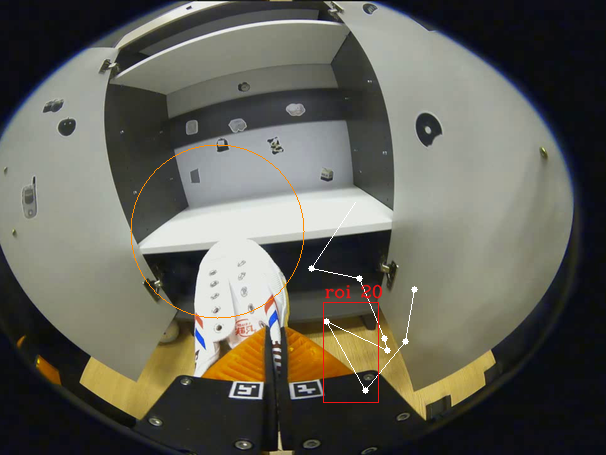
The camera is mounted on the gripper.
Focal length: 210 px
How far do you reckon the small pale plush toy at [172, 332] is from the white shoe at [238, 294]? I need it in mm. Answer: 478
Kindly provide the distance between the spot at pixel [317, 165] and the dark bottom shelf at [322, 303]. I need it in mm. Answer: 403
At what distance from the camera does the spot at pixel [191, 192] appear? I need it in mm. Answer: 533
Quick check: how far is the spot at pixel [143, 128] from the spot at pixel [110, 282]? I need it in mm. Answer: 409
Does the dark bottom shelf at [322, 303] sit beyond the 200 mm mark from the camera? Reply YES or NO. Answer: YES
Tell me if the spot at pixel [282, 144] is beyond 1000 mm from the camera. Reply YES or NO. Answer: NO
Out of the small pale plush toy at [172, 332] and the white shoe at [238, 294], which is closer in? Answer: white shoe
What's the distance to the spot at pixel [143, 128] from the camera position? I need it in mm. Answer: 315
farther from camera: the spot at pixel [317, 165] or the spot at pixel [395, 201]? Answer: spot at pixel [317, 165]
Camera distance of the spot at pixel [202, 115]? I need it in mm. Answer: 433
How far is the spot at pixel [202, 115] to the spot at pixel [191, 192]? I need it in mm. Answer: 268
